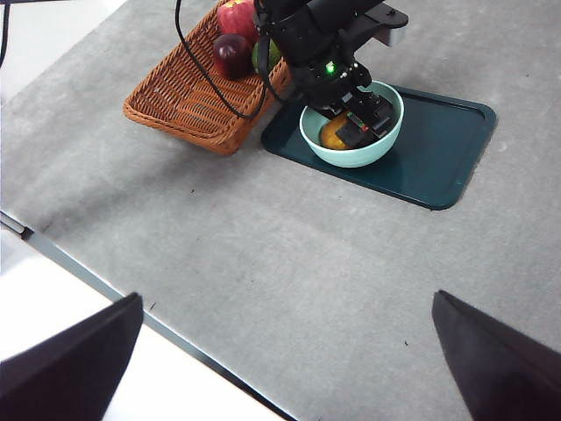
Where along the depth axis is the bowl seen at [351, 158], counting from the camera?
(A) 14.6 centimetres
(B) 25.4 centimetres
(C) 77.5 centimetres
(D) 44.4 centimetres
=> D
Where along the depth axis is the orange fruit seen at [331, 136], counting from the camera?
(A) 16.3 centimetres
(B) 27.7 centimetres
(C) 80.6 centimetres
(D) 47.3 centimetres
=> D
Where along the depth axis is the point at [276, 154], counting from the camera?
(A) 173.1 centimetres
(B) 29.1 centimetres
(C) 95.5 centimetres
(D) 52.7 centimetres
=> D
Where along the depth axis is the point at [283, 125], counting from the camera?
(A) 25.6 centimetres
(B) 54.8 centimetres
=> B
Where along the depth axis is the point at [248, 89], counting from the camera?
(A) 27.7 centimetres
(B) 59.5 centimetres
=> B
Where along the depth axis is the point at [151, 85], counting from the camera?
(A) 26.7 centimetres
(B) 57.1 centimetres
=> B
